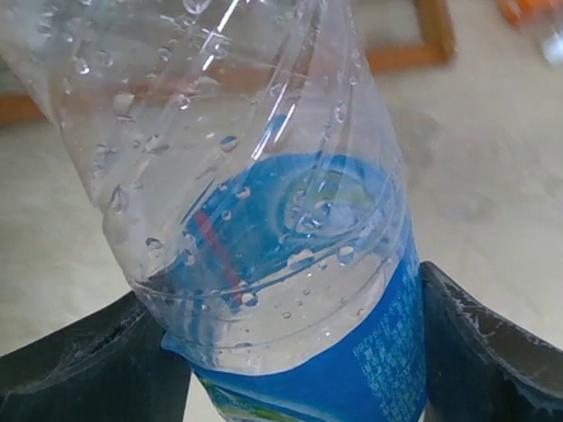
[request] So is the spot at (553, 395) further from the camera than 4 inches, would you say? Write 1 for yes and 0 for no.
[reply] 0
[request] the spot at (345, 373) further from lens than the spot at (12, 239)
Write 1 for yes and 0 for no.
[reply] 0
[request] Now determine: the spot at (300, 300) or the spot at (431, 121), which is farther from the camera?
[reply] The spot at (431, 121).
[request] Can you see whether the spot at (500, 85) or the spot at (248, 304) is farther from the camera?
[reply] The spot at (500, 85).
